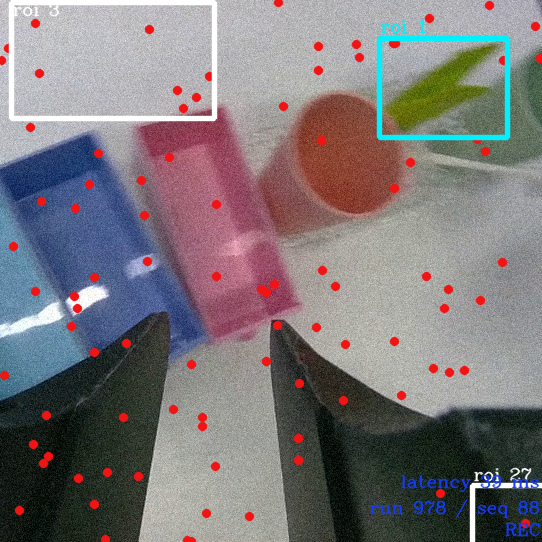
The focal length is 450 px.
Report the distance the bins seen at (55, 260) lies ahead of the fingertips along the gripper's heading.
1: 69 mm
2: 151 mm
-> 2
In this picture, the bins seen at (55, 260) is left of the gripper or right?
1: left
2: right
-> 1
